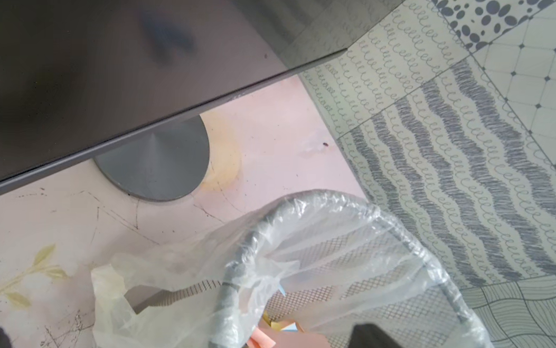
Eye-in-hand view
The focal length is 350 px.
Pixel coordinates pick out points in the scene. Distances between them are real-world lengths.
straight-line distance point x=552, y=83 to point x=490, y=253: 0.293m
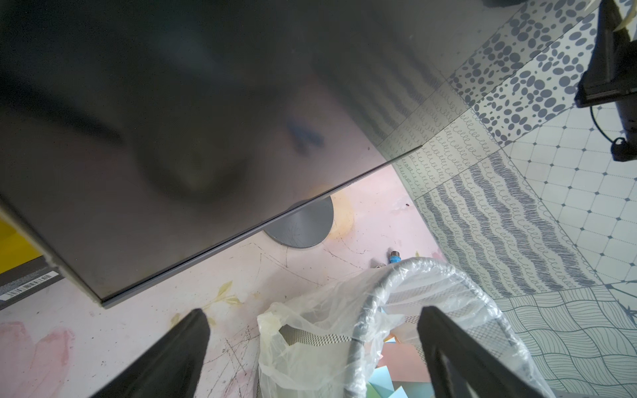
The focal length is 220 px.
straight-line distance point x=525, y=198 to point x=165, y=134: 0.793m
